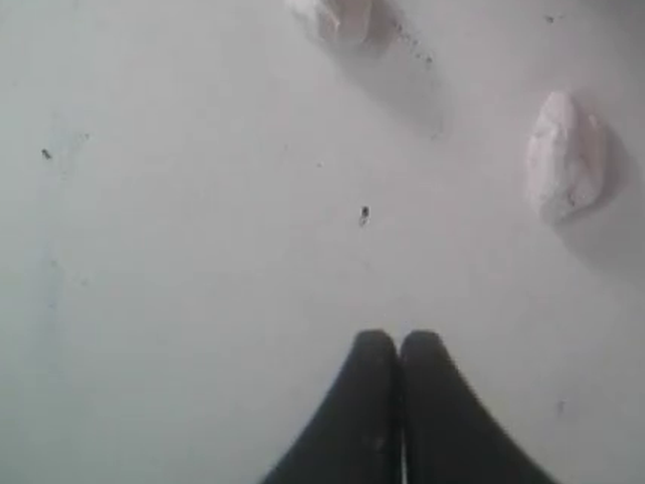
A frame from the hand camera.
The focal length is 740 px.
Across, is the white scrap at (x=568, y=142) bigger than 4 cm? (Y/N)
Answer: N
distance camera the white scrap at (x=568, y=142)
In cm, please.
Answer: around 18.3 cm
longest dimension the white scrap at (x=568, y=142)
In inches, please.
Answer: around 1.2 in
